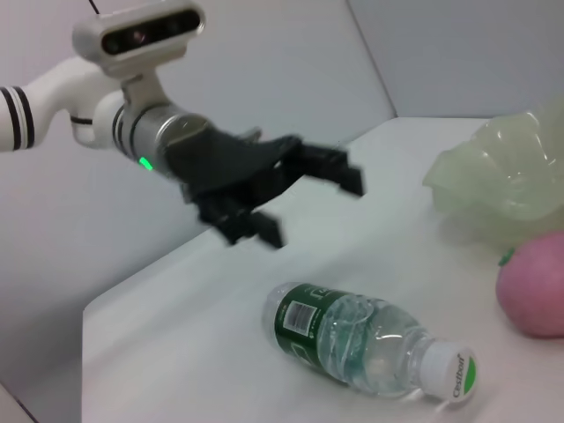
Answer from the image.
From where this photo was taken, how far away is the peach at (532, 286)? Round it. Answer: About 32 centimetres
narrower than 8 centimetres, the bottle at (369, 344)? Answer: Yep
Say which is nearer to the lens: the bottle at (369, 344) or the pale green fruit plate at (511, 171). Answer: The bottle
Roughly how far is the peach at (532, 286) from the pale green fruit plate at (511, 171) in the actual scene? Round it. Answer: About 23 centimetres
